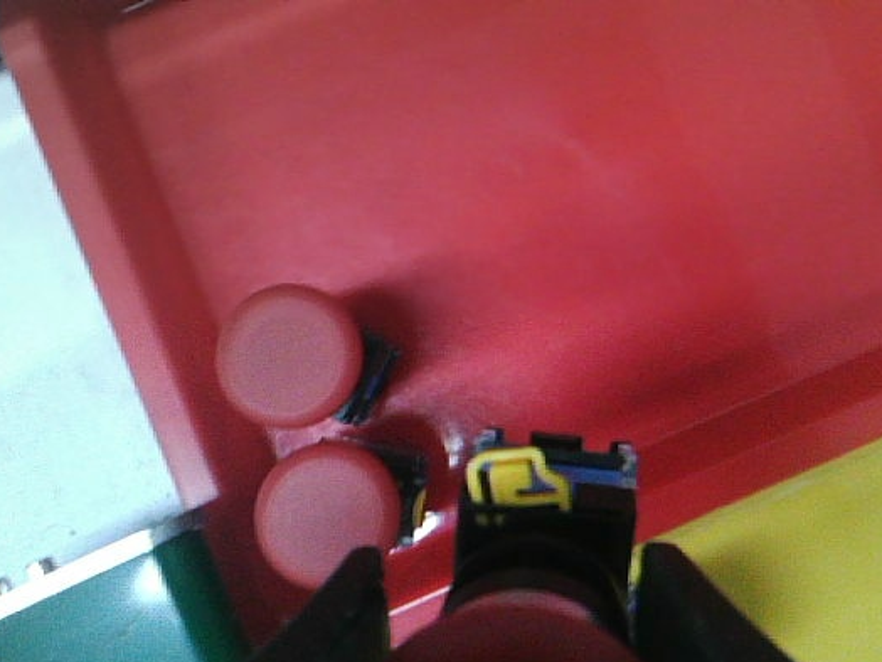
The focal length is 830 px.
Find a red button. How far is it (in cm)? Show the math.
Location: (288, 352)
Opposite edges: (217, 355), (362, 355)
Size in pixels = 362 − 217 = 145 px
Real size ≈ 3.9 cm
Depth = focal length × real size / size in pixels = 830 × 3.9 / 145 = 22.3 cm
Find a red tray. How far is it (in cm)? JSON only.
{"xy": [733, 236], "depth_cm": 30.0}
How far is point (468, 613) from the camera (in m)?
0.095
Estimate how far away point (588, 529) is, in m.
0.125
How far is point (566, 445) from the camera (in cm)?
15.8
